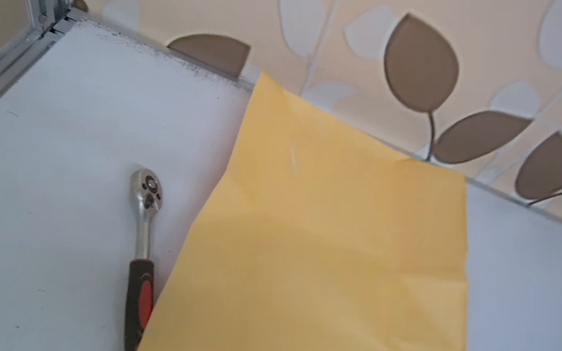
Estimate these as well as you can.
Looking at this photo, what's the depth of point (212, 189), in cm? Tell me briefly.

In camera coordinates, point (212, 189) has a depth of 32.2 cm.

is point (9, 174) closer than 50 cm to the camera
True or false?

true

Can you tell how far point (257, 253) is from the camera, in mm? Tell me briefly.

In this image, the depth of point (257, 253) is roughly 297 mm.

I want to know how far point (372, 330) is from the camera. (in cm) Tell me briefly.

The estimated depth of point (372, 330) from the camera is 29.3 cm.

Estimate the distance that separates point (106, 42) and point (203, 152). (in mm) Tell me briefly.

Going straight from point (106, 42) to point (203, 152) covers 176 mm.

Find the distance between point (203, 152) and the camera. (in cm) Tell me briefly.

Point (203, 152) lies at roughly 34.6 cm from the camera.

